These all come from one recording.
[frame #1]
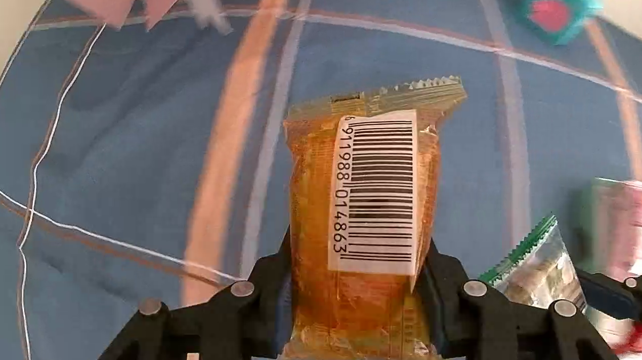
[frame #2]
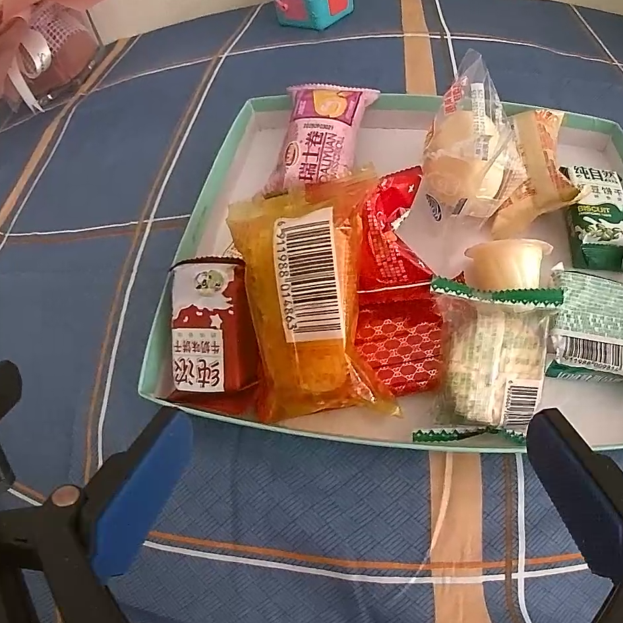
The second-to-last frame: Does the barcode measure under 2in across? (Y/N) Y
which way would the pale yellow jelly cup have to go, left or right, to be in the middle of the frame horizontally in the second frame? left
